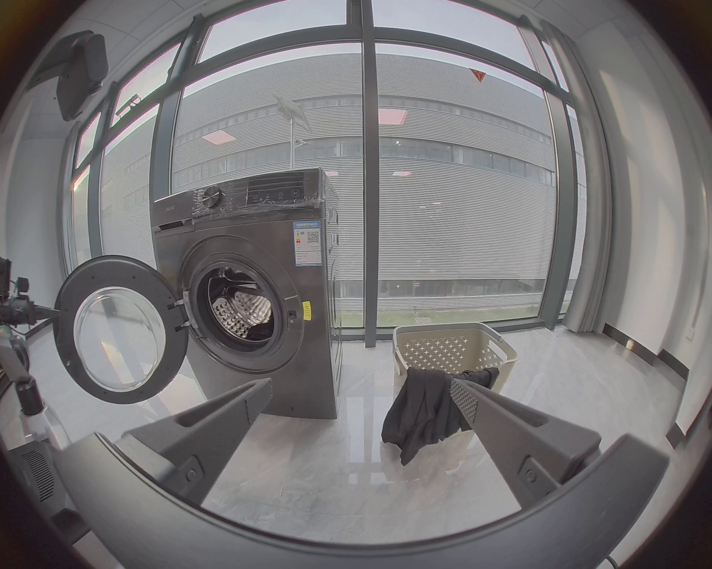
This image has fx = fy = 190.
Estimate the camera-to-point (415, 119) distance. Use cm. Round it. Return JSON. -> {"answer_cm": 85}
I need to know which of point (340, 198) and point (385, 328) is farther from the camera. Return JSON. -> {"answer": "point (385, 328)"}
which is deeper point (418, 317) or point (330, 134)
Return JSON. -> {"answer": "point (418, 317)"}
